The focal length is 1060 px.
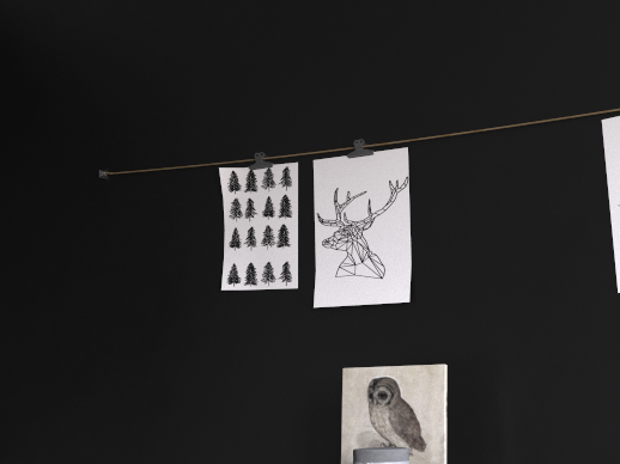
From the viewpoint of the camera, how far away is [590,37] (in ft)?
13.4

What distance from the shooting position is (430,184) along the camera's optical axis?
4347 mm

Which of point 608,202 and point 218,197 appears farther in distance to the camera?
point 218,197

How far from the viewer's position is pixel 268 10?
16.0 feet

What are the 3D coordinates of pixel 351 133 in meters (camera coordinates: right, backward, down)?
(0.18, -4.57, -0.42)

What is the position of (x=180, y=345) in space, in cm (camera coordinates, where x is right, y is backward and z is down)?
(-60, -491, 52)

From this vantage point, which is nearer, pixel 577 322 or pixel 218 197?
pixel 577 322

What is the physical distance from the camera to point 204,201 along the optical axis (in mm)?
4935

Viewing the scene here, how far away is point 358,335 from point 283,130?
99 centimetres

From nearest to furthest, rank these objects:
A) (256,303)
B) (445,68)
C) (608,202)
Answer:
(608,202), (445,68), (256,303)

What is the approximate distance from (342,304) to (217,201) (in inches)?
33.0

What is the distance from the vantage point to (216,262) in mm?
4858

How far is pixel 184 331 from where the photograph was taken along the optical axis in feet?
16.1

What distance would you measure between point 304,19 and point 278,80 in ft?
0.94

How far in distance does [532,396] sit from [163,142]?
216 centimetres

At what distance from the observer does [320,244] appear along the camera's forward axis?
4.58 m

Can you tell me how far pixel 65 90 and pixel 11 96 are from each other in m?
0.38

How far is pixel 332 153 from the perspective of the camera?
461 centimetres

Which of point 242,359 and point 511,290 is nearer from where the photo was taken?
point 511,290

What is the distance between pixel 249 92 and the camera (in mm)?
4871

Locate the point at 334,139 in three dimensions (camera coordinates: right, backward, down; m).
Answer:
(0.11, -4.61, -0.40)

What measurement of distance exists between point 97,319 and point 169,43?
137 centimetres

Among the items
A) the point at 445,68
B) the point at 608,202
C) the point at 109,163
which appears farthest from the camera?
the point at 109,163
